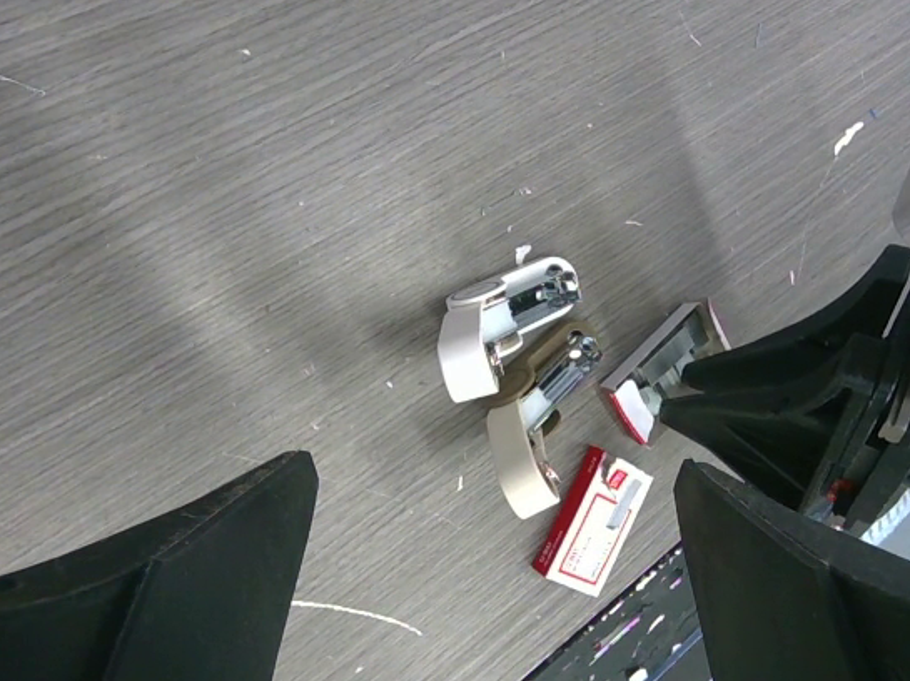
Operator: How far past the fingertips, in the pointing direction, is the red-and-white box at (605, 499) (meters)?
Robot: 0.082 metres
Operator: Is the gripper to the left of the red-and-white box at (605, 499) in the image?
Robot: Yes
